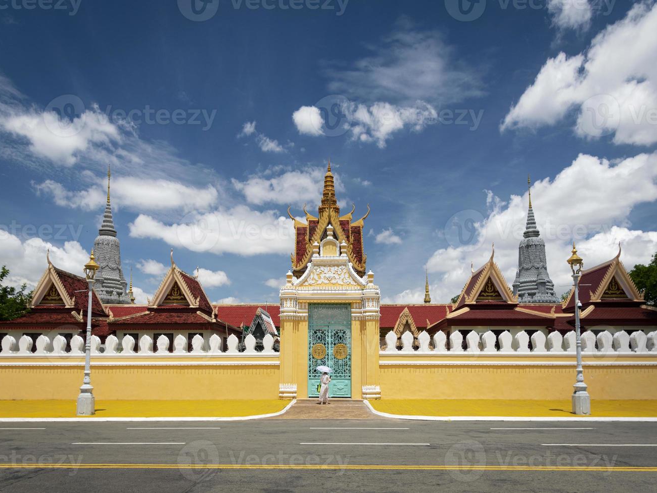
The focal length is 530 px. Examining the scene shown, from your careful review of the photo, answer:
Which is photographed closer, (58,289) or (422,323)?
(58,289)

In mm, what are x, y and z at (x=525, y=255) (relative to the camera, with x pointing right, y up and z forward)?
(23087, -1039, 61494)

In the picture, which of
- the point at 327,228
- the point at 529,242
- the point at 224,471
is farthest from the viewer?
the point at 529,242

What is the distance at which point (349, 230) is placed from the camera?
119 ft

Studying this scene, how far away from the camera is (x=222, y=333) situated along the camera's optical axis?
2884 centimetres

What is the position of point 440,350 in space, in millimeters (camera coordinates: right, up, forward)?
(3877, -3607, 18238)

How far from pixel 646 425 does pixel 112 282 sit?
49851mm

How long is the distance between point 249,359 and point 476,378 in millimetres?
7834

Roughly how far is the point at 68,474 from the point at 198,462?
1748mm

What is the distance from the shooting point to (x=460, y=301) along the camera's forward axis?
27.7 metres

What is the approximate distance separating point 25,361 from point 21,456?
40.6 ft

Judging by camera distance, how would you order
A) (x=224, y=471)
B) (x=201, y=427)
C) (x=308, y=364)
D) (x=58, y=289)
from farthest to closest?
1. (x=58, y=289)
2. (x=308, y=364)
3. (x=201, y=427)
4. (x=224, y=471)

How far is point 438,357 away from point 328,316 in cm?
404

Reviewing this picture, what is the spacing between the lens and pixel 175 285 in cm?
2745

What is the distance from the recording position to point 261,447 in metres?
9.02

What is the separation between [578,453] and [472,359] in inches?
372

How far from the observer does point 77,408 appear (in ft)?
48.9

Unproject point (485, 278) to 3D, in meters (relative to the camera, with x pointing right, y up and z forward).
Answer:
(7.82, -1.62, 26.10)

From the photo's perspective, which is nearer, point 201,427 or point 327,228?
point 201,427

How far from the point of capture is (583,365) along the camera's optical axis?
59.2 ft

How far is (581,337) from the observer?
59.7ft

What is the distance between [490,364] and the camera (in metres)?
18.1

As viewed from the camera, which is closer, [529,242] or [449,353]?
[449,353]
